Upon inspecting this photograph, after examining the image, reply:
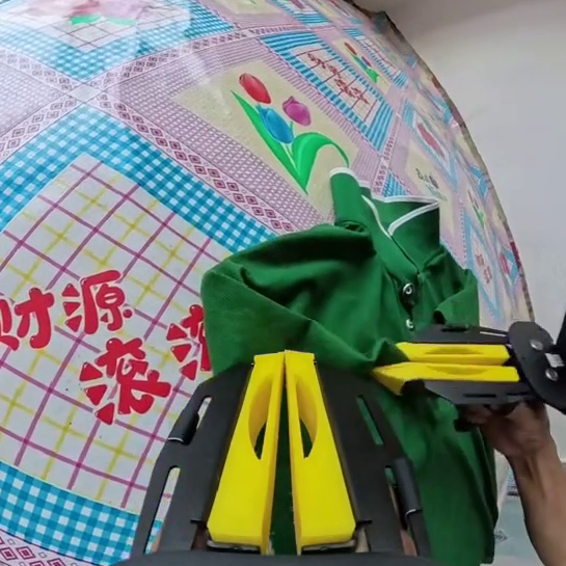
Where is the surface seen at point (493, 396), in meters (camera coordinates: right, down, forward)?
(0.168, 0.079, 0.181)

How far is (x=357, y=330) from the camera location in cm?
29.6

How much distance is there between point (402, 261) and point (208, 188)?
27.1 centimetres

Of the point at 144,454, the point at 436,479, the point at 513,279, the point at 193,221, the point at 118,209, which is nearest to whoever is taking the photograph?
the point at 144,454

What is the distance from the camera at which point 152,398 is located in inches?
6.92

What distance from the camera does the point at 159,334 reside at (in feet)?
0.64

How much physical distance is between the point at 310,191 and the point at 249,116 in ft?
0.39

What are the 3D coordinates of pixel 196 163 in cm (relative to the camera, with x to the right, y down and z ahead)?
(-8.0, -11.7, 26.8)

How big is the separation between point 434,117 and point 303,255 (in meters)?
1.35

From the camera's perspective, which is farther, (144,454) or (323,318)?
(323,318)

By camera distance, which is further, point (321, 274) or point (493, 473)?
point (493, 473)

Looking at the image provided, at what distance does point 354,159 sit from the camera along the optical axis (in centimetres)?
46.2

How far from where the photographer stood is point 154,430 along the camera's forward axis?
16.8 cm

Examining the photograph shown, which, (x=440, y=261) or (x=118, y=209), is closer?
(x=118, y=209)

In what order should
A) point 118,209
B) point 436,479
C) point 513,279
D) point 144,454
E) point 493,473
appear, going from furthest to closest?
point 513,279, point 493,473, point 436,479, point 118,209, point 144,454

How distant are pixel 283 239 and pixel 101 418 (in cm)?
20.1

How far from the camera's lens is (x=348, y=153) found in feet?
1.50

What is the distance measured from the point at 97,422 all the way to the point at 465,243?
902 millimetres

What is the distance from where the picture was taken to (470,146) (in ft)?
4.50

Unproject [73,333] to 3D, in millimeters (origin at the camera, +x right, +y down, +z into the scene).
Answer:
(-137, 25, 160)

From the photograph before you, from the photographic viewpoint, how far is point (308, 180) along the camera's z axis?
0.36 meters

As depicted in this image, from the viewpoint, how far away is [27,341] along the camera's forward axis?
5.50 inches

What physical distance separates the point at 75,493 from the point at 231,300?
0.17 metres
